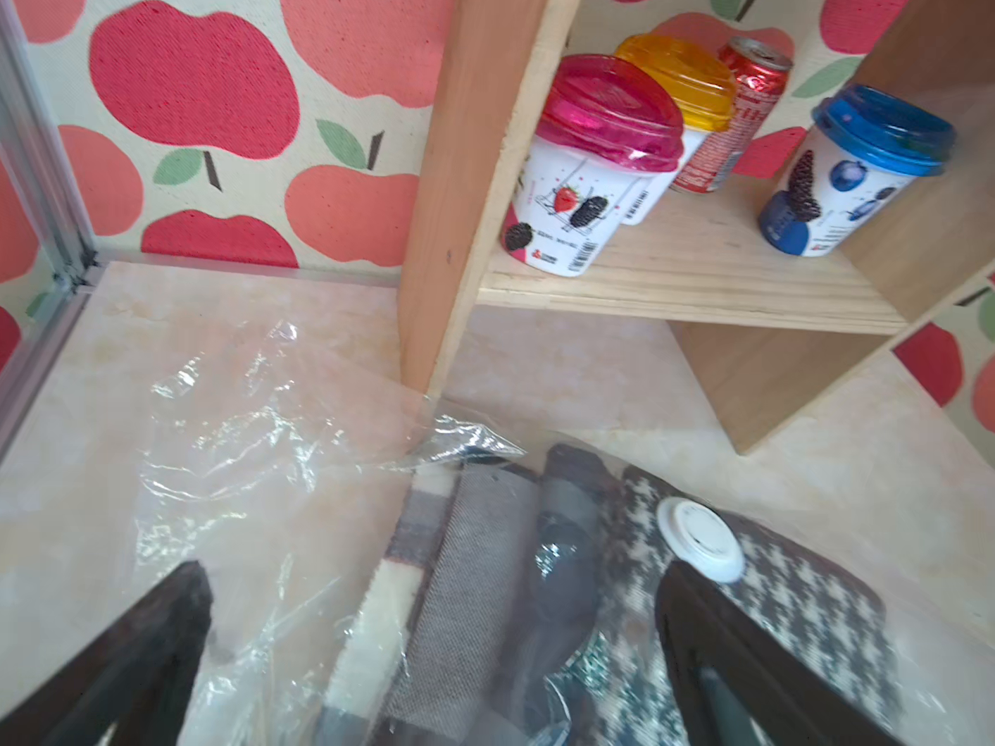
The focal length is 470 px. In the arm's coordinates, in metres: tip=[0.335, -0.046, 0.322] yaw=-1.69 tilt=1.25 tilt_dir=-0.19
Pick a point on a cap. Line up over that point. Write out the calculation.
Cap: pixel (696, 532)
Going straight down, the gripper lands at: (343, 731)
Gap right in the picture ≈ 0.195 m
Gap up in the picture ≈ 0.083 m
Picture right, in the arm's axes = (cos(yaw), sin(yaw)) = (cos(-1.69), sin(-1.69)) = (-0.119, -0.993)
Picture up, in the arm's axes = (-sin(yaw), cos(yaw)) = (0.993, -0.119)
Move = gap right × picture right + gap up × picture up = 0.195 × (-0.119, -0.993) + 0.083 × (0.993, -0.119) = (0.059, -0.204) m
Goal = tip + move = (0.335, -0.046) + (0.059, -0.204) = (0.394, -0.250) m
Length of the move = √(0.059² + (-0.204)²) = 0.212 m
Lined up already (within 0.02 m)? 0.212 ≥ 0.02, so no
